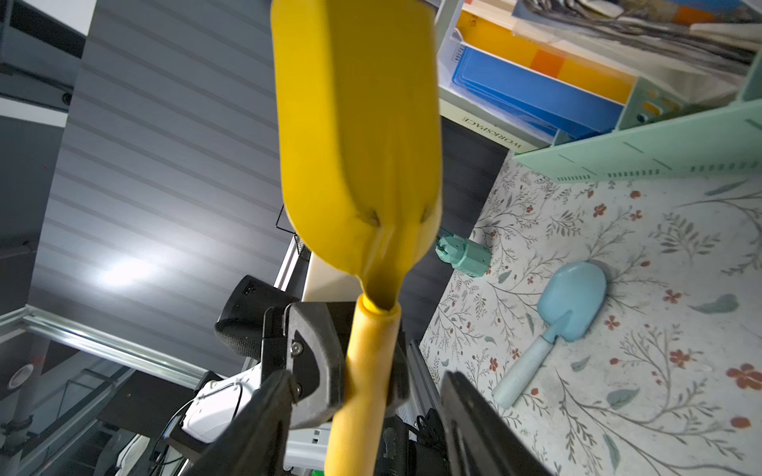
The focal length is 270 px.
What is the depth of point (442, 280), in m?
0.68
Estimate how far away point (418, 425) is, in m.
0.50
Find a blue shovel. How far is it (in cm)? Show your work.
Position in the image: (572, 296)
Opposite edges: (509, 407), (591, 264)
Size in the image = √((591 - 509)² + (407 - 264)²) = 165 px
Real size ≈ 20.0 cm
Distance = focal length · real size / size in the image = 270 · 20.0 / 165 = 32.7 cm
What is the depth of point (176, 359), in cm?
66.6
